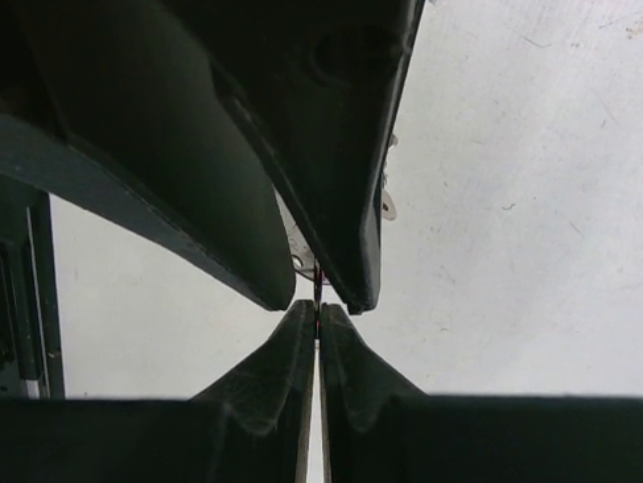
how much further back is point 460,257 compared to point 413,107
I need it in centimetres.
6.4
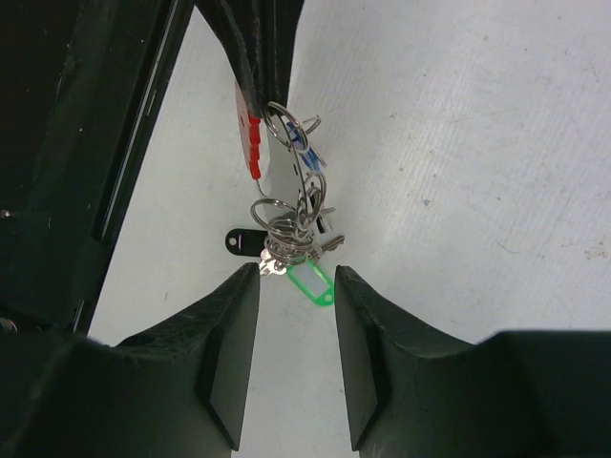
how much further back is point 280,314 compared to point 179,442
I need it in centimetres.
24.1
